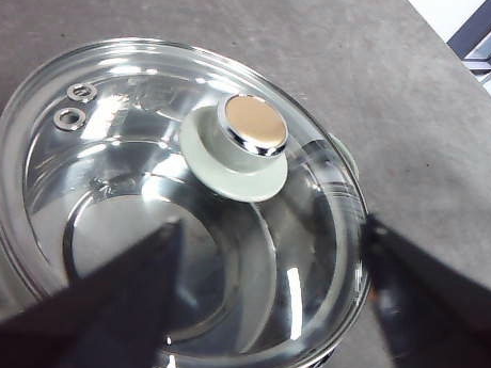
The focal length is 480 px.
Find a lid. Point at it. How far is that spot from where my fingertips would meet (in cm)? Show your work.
Where the fingertips would meet: at (272, 233), depth ≈ 13.3 cm
Lid: at (130, 134), depth ≈ 35.9 cm
Ahead = object depth - fingertip depth = 35.9 - 13.3 = 22.6 cm
Right of the fingertips ≈ -10.5 cm
Down from the fingertips ≈ -2.7 cm
Straight-line distance = √(ahead² + right² + down²) = √(22.6² + (-10.5)² + (-2.7)²) = 25.1 cm
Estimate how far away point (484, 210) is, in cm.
67.9
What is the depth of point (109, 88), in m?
0.334
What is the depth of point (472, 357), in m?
0.076
